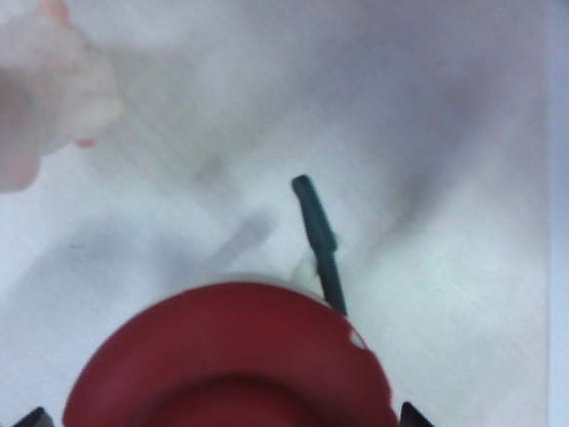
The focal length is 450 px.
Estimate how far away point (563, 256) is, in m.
0.158
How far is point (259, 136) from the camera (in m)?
0.144
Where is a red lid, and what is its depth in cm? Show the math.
Position in the image: (232, 378)
Opposite edges: (79, 378), (384, 378)
Apparent size = 384 - 79 = 305 px
Actual size ≈ 5.8 cm
Depth = focal length × actual size / apparent size = 450 × 5.8 / 305 = 8.6 cm
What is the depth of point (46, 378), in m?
0.142
